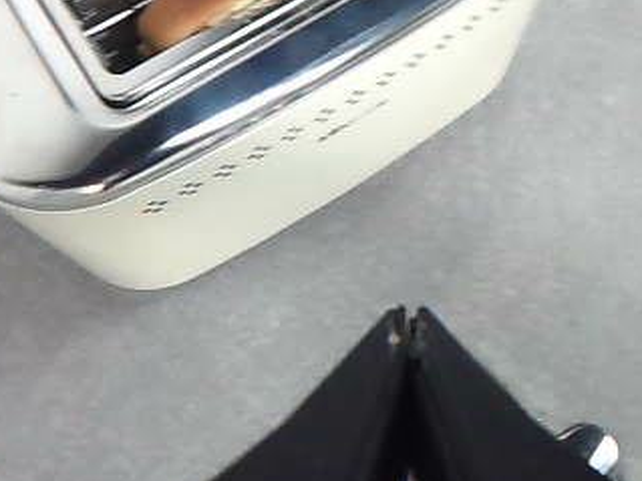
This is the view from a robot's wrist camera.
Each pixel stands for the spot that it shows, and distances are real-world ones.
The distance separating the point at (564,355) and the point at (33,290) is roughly 26 cm.
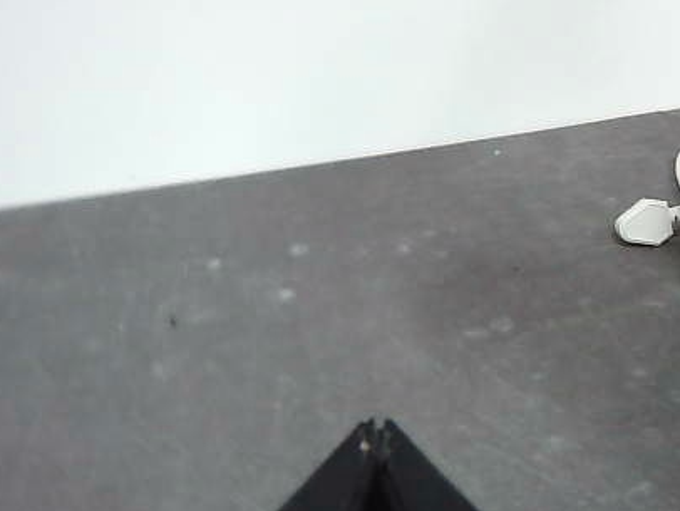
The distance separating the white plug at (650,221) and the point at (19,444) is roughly 42 cm.
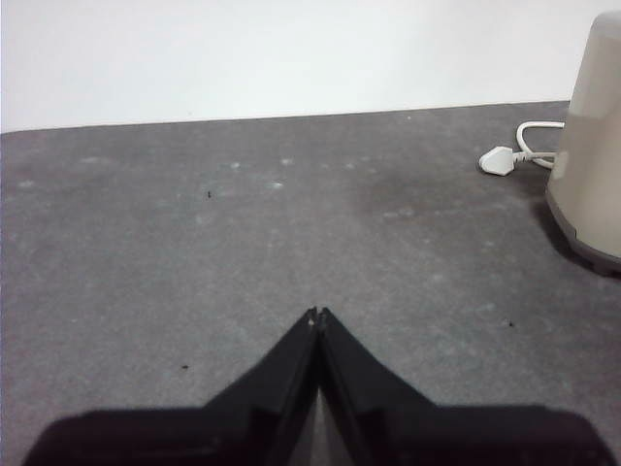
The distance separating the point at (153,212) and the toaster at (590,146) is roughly 38 cm.
